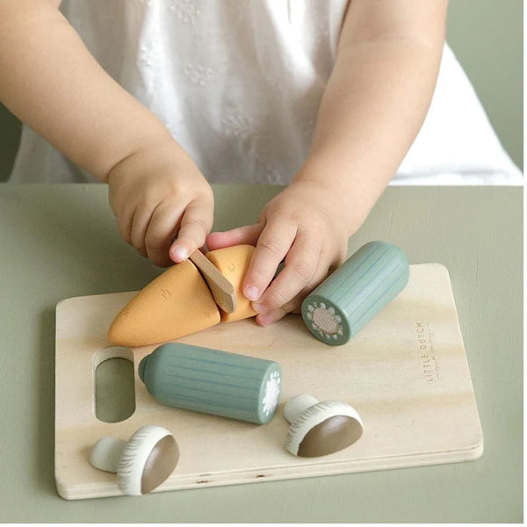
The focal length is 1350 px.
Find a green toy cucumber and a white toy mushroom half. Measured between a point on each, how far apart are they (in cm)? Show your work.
Green toy cucumber: pixel (212, 381), depth ≈ 63.5 cm
White toy mushroom half: pixel (138, 458), depth ≈ 60.8 cm
Gap in the image plane ≈ 4.6 cm
Depth gap = 63.5 − 60.8 = 2.7 cm
Distance = √(gap in the image plane² + depth gap²) = √(4.6² + 2.7²) = 5.3 cm
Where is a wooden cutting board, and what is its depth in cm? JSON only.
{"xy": [354, 372], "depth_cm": 66.3}
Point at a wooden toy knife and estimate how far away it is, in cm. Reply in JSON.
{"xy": [215, 282], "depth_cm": 66.8}
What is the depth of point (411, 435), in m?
0.64
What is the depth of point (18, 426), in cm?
65.8
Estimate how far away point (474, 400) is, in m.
0.65
